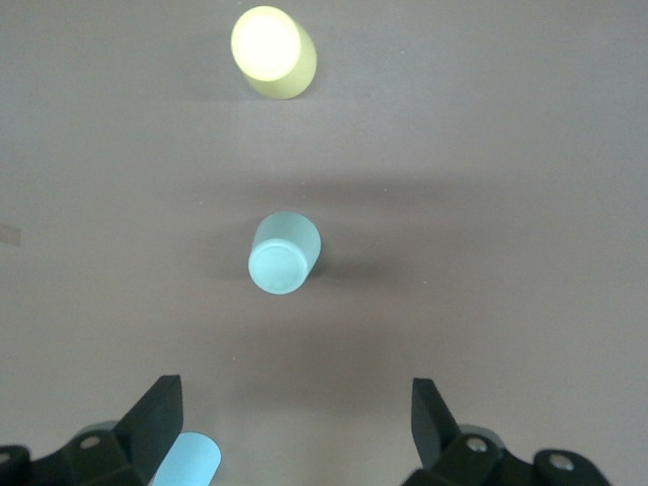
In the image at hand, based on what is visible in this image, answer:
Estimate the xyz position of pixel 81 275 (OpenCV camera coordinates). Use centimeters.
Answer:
(-29.5, 3.8, 46.8)

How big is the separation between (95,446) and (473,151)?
0.408m

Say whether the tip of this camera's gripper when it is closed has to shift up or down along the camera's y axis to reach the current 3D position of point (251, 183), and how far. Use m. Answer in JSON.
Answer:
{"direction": "up", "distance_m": 0.127}

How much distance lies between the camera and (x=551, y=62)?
15.28 inches

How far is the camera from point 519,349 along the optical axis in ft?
1.571

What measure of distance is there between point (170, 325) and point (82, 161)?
0.702ft

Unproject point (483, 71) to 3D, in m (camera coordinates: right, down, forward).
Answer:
(0.158, -0.175, 0.393)

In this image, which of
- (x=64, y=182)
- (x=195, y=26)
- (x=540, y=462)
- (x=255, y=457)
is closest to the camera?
(x=540, y=462)

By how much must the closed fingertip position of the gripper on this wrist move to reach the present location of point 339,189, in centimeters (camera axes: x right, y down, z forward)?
(2.5, -12.0, 26.7)

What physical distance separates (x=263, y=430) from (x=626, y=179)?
529mm

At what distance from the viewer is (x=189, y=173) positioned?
1.412ft

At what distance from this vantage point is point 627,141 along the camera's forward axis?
0.407 meters

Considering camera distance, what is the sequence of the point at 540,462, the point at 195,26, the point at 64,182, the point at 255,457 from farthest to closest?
the point at 255,457
the point at 64,182
the point at 195,26
the point at 540,462

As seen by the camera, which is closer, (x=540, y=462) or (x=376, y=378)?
(x=540, y=462)

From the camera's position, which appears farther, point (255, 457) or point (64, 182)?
point (255, 457)

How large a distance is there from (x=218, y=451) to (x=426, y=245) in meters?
0.398

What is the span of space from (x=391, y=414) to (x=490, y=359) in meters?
0.146

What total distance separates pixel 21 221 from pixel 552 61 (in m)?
0.604

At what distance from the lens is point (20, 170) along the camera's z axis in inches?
17.10

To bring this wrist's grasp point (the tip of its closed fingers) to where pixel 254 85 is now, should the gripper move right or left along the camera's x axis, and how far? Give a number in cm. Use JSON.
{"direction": "left", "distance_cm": 5.6}

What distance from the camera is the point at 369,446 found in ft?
1.728

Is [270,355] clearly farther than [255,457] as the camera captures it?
No

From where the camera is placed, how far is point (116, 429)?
0.114 m

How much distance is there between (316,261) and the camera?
0.455 metres

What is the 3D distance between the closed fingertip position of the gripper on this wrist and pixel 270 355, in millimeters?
343

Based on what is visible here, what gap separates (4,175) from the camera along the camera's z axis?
0.436 m

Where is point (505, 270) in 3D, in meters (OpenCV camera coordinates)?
(0.207, 0.030, 0.451)
